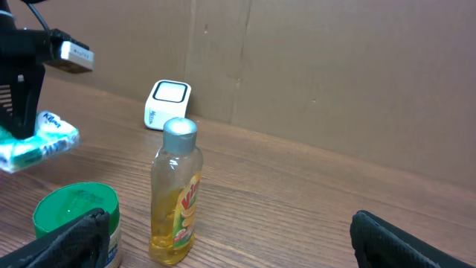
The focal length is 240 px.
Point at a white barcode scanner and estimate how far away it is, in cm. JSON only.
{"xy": [167, 100], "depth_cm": 55.1}
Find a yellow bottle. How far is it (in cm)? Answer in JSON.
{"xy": [179, 158], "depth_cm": 22.3}
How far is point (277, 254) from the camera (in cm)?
30.7
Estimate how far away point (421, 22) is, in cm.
47.2
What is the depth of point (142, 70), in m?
0.679
